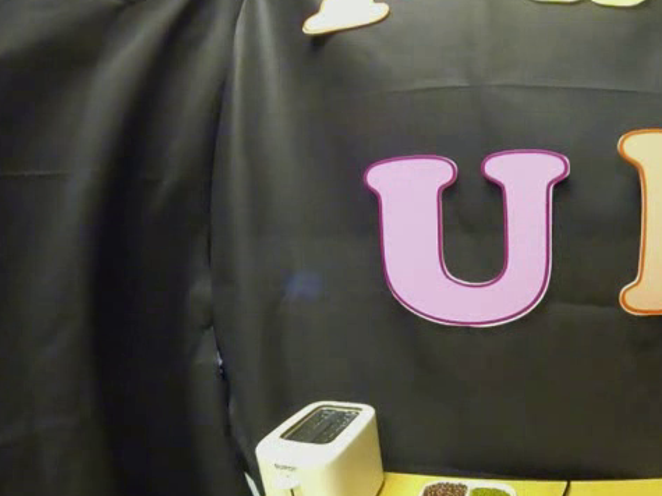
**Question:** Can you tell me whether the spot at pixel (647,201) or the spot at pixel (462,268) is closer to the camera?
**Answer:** spot at pixel (647,201)

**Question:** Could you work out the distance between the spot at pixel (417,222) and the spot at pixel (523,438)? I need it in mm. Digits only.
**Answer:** 417

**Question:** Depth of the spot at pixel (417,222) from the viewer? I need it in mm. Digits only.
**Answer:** 659

